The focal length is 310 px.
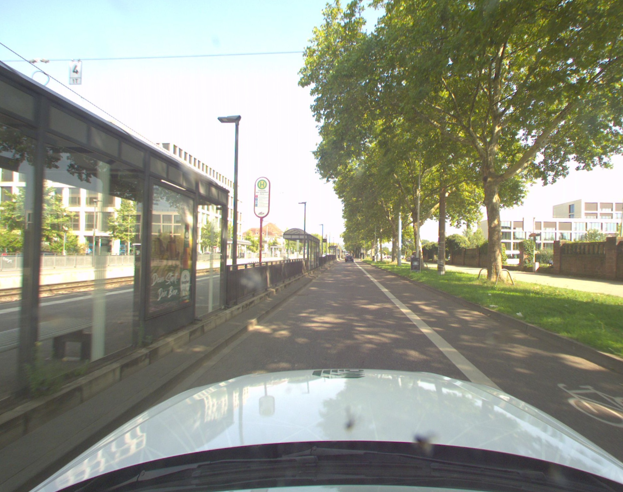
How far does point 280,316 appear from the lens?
794cm

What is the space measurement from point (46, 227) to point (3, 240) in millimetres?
9360

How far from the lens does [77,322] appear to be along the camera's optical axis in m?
5.57

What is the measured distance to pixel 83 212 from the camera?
5118 cm

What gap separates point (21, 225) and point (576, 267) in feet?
151

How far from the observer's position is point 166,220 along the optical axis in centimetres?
465

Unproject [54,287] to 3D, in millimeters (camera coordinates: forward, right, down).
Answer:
(14191, -10881, 1755)

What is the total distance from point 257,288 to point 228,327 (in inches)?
125

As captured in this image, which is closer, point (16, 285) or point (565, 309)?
point (565, 309)

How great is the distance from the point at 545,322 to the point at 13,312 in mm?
10018

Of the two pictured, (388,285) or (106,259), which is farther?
(106,259)

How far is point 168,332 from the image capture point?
475 cm

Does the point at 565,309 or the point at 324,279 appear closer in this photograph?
the point at 565,309

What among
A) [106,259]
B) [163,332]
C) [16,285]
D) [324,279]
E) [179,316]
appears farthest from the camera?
[106,259]

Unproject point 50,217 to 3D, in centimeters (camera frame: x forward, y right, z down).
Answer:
(3093, -2399, -261)

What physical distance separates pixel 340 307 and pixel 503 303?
14.6 feet

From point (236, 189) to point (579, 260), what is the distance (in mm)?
23211

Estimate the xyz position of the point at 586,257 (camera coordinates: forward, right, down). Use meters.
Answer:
(19.21, 17.99, 0.73)

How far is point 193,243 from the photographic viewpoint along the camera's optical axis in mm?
5455

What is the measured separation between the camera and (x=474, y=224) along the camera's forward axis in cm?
3923

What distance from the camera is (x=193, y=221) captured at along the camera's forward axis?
217 inches

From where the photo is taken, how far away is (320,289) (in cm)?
1426

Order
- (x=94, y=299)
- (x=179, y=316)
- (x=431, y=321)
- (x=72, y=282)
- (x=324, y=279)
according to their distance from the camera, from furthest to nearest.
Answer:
(x=324, y=279), (x=72, y=282), (x=94, y=299), (x=431, y=321), (x=179, y=316)
